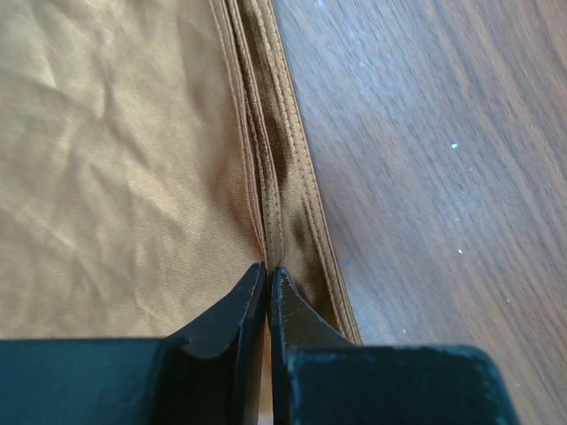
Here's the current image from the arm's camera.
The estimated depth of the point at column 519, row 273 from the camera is 162 mm.
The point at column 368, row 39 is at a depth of 147 mm.
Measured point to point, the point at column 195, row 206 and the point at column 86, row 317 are 88 mm apart.
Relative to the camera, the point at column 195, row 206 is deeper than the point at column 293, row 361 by 138 mm.
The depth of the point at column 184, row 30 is 152 mm.
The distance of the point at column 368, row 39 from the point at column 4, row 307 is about 229 mm.
